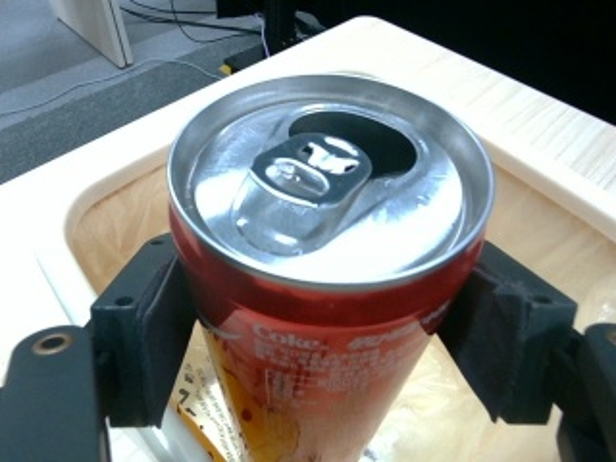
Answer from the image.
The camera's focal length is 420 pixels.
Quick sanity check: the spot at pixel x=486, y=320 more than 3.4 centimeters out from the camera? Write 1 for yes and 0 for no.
1
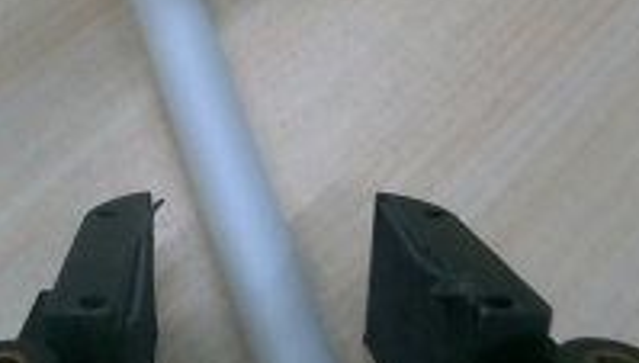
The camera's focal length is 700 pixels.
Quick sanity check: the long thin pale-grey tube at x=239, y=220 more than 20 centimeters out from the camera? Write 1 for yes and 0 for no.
0
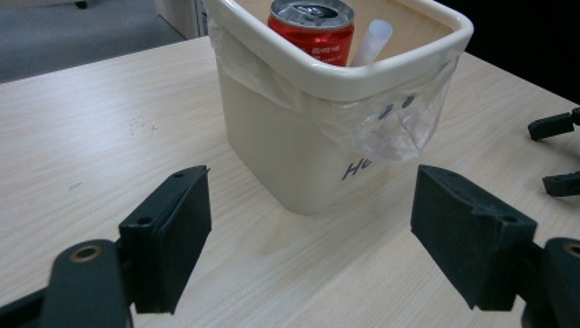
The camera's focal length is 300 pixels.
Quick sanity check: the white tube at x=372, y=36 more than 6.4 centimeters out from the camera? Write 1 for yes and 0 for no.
1
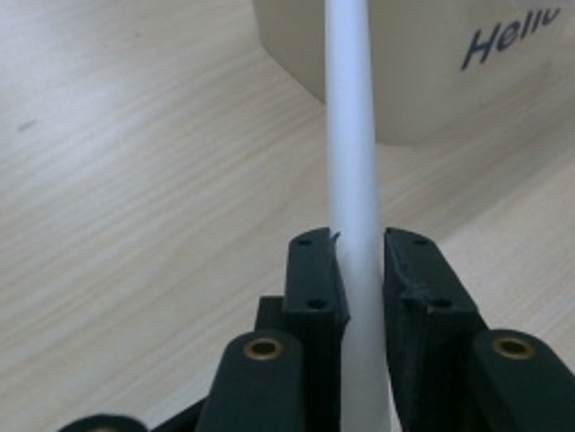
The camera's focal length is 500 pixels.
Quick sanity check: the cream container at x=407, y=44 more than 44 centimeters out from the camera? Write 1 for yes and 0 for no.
0
